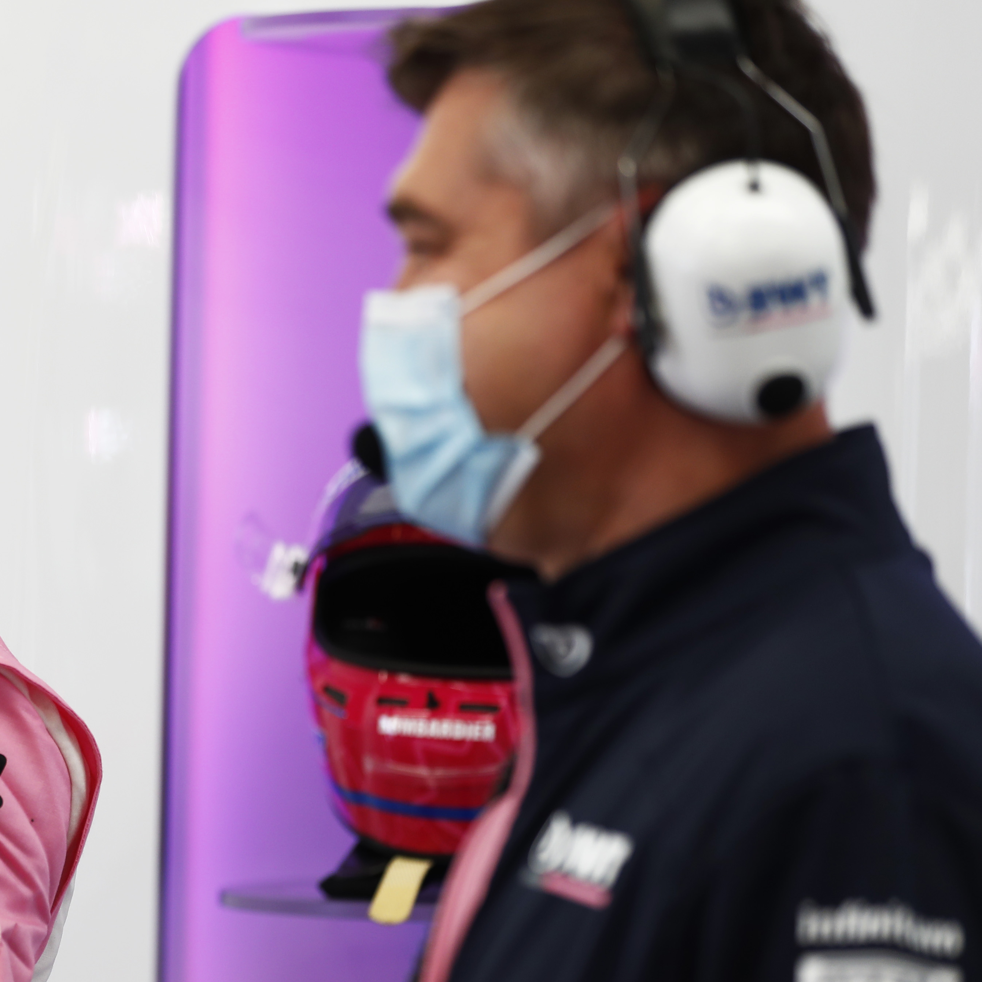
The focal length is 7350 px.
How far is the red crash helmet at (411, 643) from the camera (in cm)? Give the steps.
Endpoints: (372, 476), (409, 855)
Real size ≈ 21.9 cm
Size in pixels = √((409 - 372)² + (855 - 476)²) = 381 px
Distance = focal length × real size / size in pixels = 7350 × 21.9 / 381 = 422.5 cm
